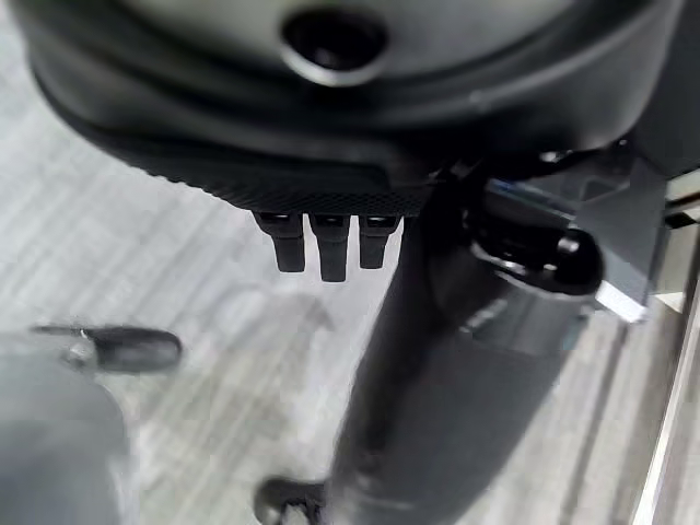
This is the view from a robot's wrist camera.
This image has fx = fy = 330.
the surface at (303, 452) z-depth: 56.3 cm.
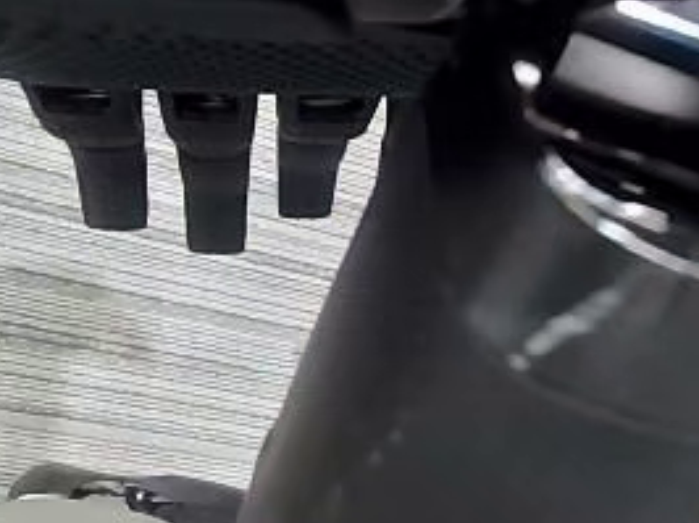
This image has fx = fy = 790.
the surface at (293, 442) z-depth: 8.8 cm.
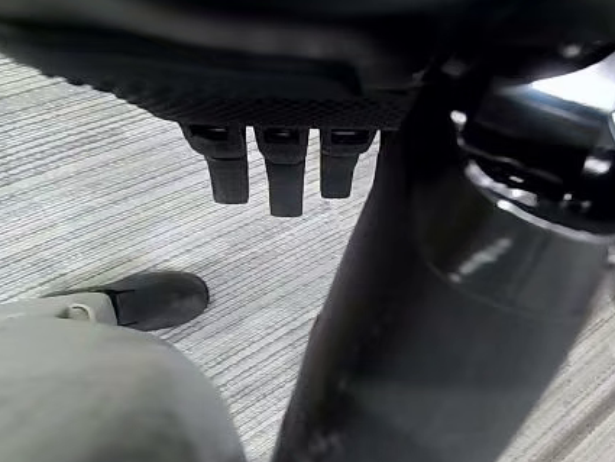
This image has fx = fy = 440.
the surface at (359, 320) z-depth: 6.7 cm.
